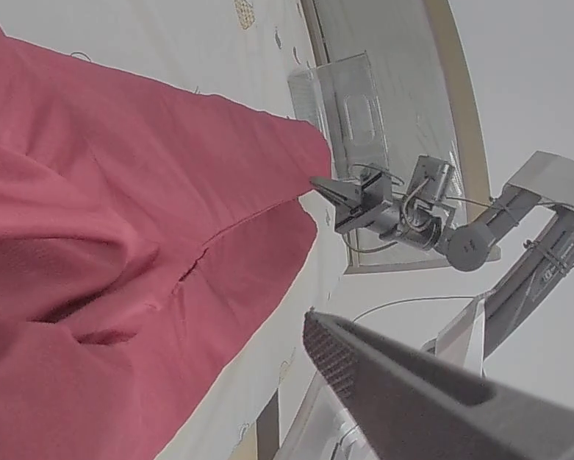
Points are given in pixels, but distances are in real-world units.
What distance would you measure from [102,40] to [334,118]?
562mm

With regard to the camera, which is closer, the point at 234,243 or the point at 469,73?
the point at 234,243

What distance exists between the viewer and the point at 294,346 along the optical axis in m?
0.595

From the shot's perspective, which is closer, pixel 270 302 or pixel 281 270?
pixel 270 302

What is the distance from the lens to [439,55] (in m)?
1.033

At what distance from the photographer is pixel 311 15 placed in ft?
3.468

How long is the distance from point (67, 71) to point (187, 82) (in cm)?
17.1

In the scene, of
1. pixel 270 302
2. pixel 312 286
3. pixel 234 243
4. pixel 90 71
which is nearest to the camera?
pixel 90 71

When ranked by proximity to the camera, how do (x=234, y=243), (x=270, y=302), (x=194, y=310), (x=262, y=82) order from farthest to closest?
(x=262, y=82), (x=270, y=302), (x=234, y=243), (x=194, y=310)

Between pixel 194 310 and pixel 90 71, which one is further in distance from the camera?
pixel 194 310

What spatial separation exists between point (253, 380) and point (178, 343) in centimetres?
20.9

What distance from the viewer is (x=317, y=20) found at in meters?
1.060

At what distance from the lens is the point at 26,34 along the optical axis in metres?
0.144

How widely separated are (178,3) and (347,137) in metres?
0.468

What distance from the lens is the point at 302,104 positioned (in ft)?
2.372

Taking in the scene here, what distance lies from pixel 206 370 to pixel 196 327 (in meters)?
0.041

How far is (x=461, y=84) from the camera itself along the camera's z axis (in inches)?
42.32

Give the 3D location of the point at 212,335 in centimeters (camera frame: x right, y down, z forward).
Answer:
(-5.2, 7.9, 28.9)

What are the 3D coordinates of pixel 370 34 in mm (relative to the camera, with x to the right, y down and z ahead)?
(269, -525, 1039)

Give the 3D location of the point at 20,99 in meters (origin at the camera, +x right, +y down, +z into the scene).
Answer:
(-0.088, -0.042, 0.101)

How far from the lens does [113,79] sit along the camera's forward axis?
184 millimetres

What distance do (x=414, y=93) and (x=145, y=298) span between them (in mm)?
1063

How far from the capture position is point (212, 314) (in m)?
0.287
